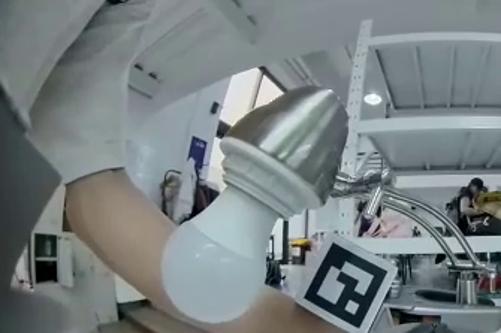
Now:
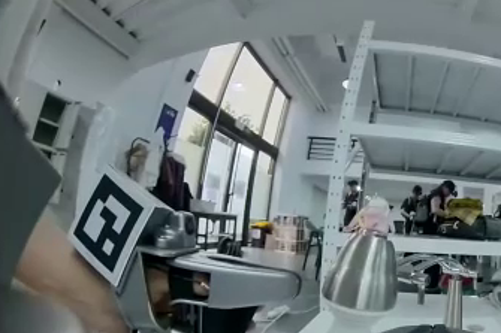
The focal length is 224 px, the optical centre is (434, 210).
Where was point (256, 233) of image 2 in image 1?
[296, 251]
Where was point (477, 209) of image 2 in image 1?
out of view
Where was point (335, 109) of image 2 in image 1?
hidden
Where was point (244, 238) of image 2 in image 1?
[284, 256]
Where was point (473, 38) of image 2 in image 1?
[481, 26]
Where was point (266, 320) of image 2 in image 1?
out of view
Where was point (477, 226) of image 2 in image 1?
out of view
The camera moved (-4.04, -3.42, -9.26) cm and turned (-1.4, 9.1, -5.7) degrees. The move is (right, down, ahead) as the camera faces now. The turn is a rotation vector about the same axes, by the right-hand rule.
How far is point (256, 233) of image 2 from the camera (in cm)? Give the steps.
Same point in image 1: (296, 251)
Lens distortion: too large to triangulate
Depth by eye ~ 452.4 cm
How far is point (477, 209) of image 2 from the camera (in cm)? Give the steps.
Same point in image 1: out of view, so can't triangulate
Depth by eye ~ 115.7 cm
